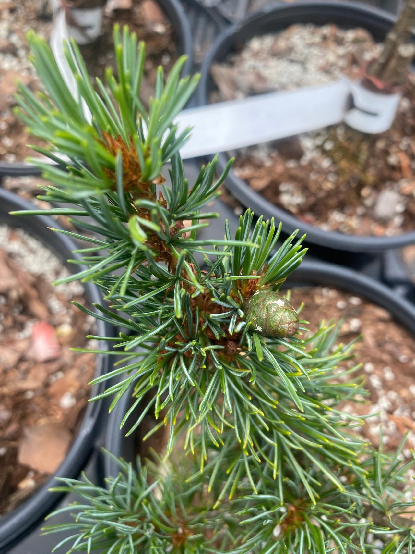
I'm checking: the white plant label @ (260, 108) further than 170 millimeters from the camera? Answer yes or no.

yes

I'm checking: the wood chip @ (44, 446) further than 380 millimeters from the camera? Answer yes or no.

no

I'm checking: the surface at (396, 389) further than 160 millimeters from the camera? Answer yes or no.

yes

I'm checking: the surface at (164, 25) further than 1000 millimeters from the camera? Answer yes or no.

no

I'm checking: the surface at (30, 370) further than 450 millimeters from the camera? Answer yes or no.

no

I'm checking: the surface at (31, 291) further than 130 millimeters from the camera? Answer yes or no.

yes

